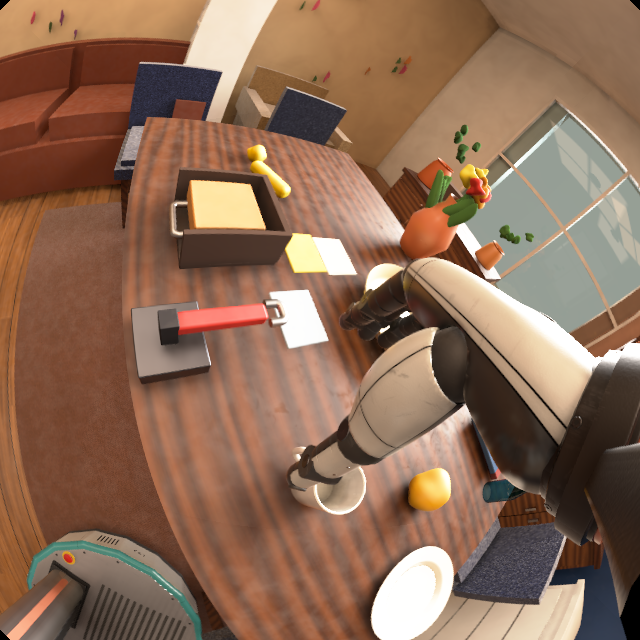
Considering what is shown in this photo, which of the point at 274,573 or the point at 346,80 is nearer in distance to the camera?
the point at 274,573

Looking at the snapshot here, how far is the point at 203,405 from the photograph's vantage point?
1.288 feet

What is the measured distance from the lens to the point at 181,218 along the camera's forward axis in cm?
52.6

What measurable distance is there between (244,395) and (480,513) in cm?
74.7

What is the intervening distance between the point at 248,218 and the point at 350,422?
497mm

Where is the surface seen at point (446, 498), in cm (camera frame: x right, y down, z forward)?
(25.8, 36.4, 42.1)

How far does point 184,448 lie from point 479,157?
345.9 centimetres

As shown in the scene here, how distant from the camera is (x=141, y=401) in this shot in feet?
1.125

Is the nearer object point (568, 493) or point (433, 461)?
point (568, 493)

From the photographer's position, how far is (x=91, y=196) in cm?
117.3

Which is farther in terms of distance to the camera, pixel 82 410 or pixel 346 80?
pixel 346 80

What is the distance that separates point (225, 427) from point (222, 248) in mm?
327

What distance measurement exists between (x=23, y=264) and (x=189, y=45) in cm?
184.7

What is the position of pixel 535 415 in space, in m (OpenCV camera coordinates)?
(0.061, 0.027, 0.055)

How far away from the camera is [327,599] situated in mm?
294

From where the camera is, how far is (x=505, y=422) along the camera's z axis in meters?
0.064

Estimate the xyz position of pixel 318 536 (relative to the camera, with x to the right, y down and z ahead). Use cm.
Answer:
(-0.3, 37.7, 36.2)

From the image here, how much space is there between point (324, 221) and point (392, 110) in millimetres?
3082

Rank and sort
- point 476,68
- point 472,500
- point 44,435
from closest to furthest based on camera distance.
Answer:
point 472,500 → point 44,435 → point 476,68

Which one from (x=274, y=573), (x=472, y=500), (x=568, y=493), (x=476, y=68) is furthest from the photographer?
(x=476, y=68)

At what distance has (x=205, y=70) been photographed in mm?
907

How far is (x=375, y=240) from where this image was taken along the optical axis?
2.911 ft

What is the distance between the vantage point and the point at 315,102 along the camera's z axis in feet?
4.449
